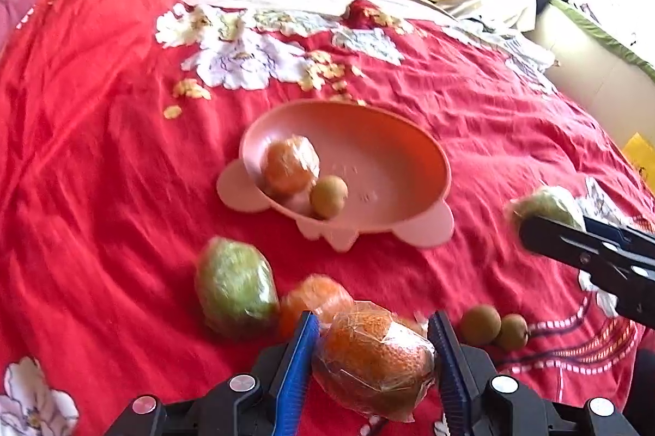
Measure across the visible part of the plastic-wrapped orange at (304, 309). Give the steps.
Physical size ≈ 4.0 cm
Endpoints: (278, 329), (340, 285)
Apparent size = sqrt((340 - 278)^2 + (329 - 285)^2) = 76 px
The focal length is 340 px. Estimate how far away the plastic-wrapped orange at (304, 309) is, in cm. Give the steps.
Distance from the camera = focal length * physical size / apparent size = 340 * 4.0 / 76 = 17.9 cm
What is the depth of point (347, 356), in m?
0.095
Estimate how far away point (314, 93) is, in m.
0.305
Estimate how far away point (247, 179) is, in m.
0.210
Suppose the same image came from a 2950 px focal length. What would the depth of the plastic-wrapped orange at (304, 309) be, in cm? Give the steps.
Distance from the camera = focal length * physical size / apparent size = 2950 * 4.0 / 76 = 155.3 cm
